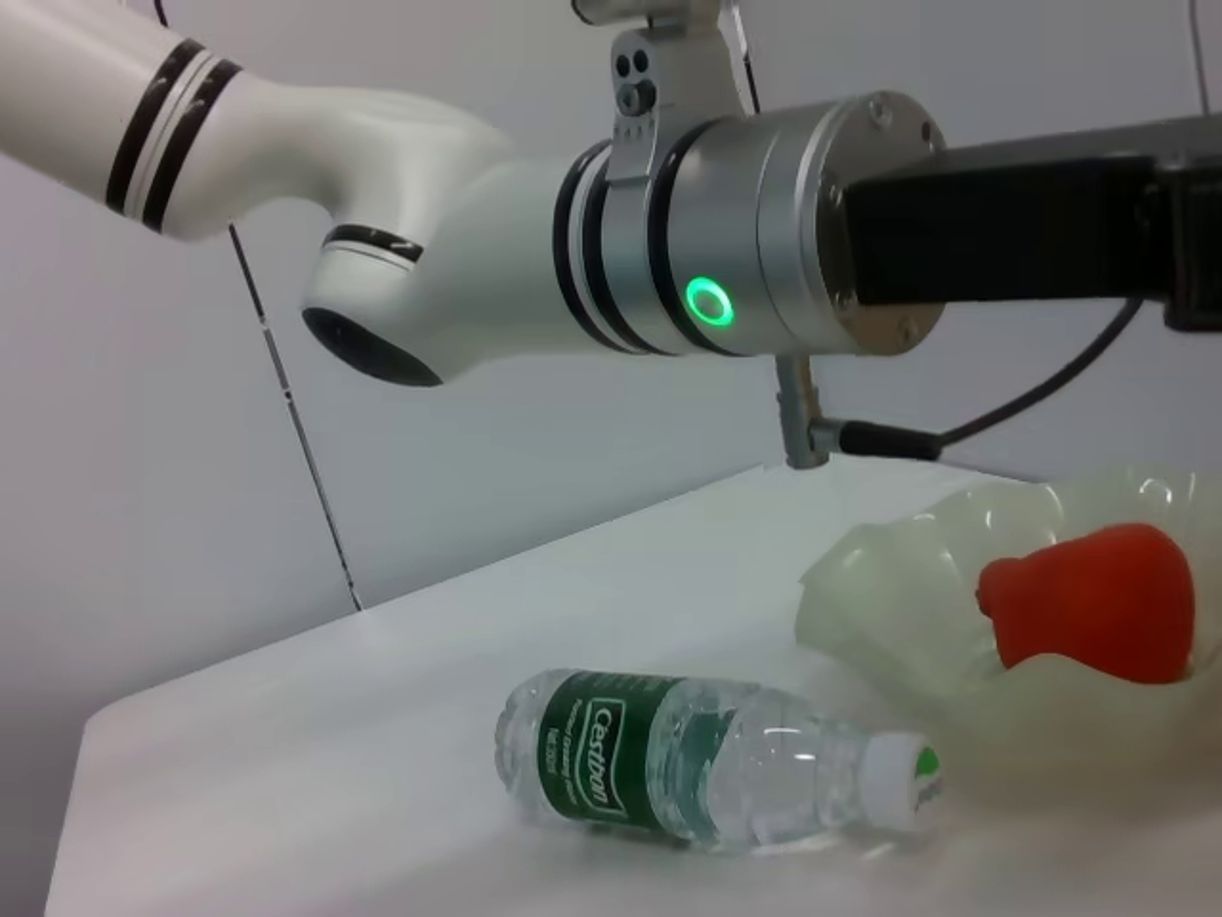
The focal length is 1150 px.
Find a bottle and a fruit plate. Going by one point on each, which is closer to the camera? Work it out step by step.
Bottle: at (718, 765), depth ≈ 42.0 cm
Fruit plate: at (888, 600), depth ≈ 55.1 cm
Compare the depths: 42.0 < 55.1
Closer to the camera: bottle
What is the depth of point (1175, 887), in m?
0.361
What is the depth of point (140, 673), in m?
0.847
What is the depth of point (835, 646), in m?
0.487
